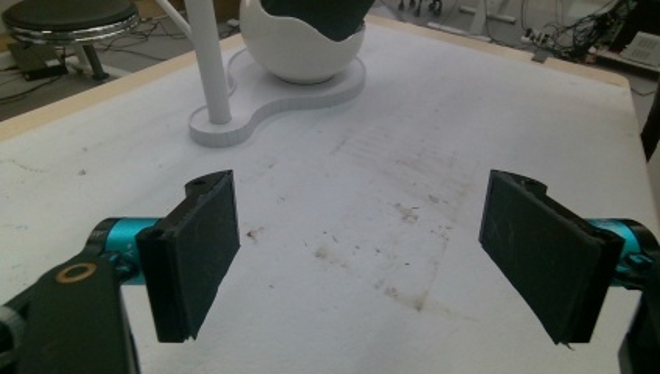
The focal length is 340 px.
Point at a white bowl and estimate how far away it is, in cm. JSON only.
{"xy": [290, 49], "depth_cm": 33.2}
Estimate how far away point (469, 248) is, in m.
0.24
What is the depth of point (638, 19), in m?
2.21
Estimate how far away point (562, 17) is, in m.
2.89
